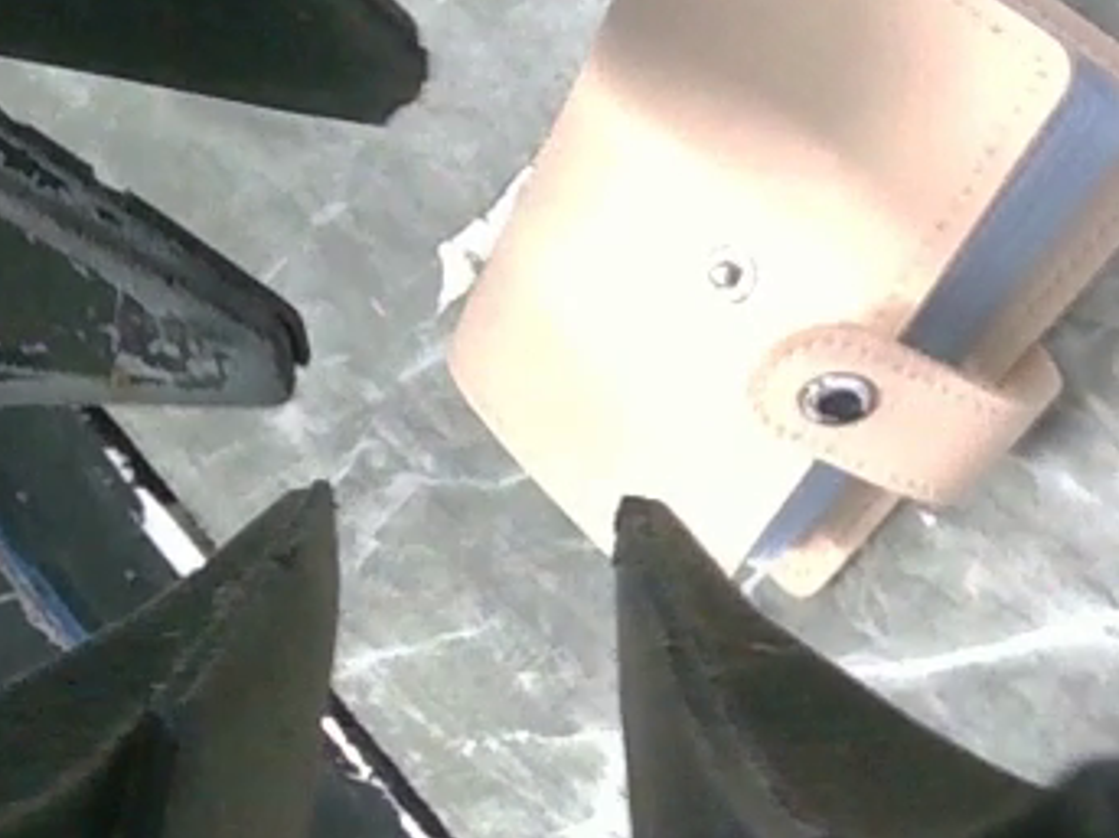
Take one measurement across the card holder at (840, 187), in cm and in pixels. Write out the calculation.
Physical span ≈ 8.3 cm
Edge pixels: (565, 106), (1056, 392)
Apparent span = √((1056 - 565)² + (392 - 106)²) = 568 px
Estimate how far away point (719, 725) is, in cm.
8.4
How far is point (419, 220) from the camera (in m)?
0.277
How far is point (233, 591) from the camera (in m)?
0.110
